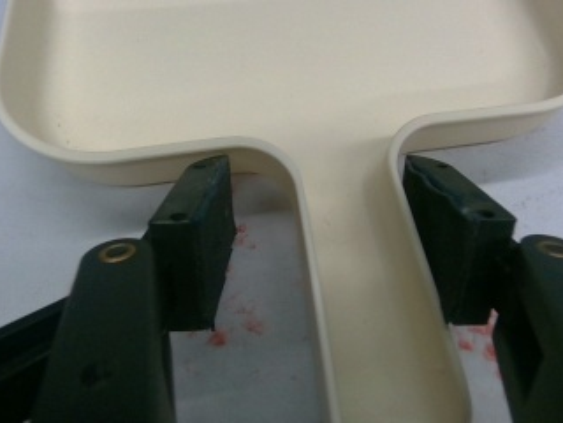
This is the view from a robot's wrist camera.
Quick check: how far is the spot at pixel 315,348 from the cream dustpan seen at 365,291? A rough figure will do. Don't use digits.
Answer: Two centimetres.
Tell me the distance from the camera to the spot at pixel 315,360. A rough figure will do. Don't use digits.
Answer: Nine centimetres.
Are the camera and the cream dustpan seen at 365,291 more than 4 centimetres apart? Write 1 for yes and 0 for no.
Answer: 1
Please tell me the depth of the spot at pixel 83,178 as seen from the camera. A rough figure will do. Don't use digits.
Answer: Eleven centimetres.
Would the spot at pixel 271,342 be more than 5 centimetres from the camera in this shot? Write 1 for yes and 0 for no.
Answer: 1
Given 4 centimetres, is the spot at pixel 389,376 nearer the camera than that? Write 1 for yes and 0 for no.
Answer: 0
Distance, the spot at pixel 389,376 to the spot at pixel 83,178? A rough figure will do. Don't use digits.
Answer: Ten centimetres.
